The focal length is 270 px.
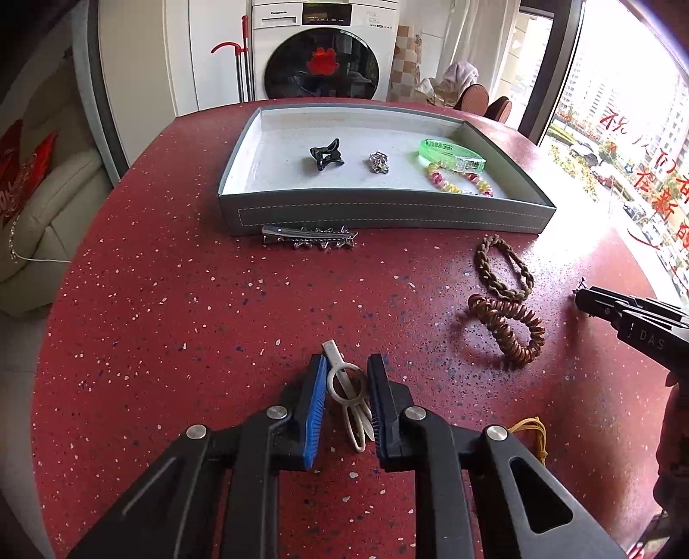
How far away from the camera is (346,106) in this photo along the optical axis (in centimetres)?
27.7

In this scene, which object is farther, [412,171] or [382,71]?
[382,71]

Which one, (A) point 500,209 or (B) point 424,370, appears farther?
(A) point 500,209

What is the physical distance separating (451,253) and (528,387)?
0.355 feet

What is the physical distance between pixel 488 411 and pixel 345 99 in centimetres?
51.1

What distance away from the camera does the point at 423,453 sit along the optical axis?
0.198 feet

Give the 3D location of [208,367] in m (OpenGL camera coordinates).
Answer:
(-0.074, -0.039, -0.124)

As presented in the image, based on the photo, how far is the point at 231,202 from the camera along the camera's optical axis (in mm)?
150

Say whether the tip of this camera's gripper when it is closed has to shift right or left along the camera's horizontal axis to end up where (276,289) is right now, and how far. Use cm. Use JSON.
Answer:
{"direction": "left", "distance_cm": 4.2}

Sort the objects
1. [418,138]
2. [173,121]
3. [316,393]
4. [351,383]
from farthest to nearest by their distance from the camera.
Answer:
[173,121]
[418,138]
[351,383]
[316,393]

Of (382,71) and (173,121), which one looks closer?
(173,121)

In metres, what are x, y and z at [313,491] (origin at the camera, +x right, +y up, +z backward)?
(-0.015, -0.089, -0.095)

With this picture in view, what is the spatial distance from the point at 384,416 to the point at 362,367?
0.182 ft

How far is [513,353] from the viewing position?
129 mm

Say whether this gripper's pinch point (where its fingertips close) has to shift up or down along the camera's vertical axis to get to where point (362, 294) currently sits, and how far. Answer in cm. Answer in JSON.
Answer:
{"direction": "up", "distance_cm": 3.5}

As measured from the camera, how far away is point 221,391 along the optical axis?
0.384 feet

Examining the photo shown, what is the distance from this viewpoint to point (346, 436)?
0.112 m

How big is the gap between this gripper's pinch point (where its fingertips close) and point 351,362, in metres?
0.003

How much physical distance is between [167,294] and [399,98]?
1357mm

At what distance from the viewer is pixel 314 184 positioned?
0.211m

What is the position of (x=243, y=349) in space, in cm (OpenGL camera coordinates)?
(-5.5, -2.9, -13.1)

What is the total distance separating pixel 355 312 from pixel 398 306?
1.00 inches

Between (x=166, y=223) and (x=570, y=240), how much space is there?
413 mm

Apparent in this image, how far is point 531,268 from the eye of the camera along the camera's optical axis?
0.186 metres

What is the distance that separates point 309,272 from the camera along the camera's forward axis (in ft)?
0.532

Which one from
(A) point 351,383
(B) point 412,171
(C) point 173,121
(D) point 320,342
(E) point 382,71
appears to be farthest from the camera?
(E) point 382,71

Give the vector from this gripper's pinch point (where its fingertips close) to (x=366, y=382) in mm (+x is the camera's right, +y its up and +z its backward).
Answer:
(9, -6, 13)
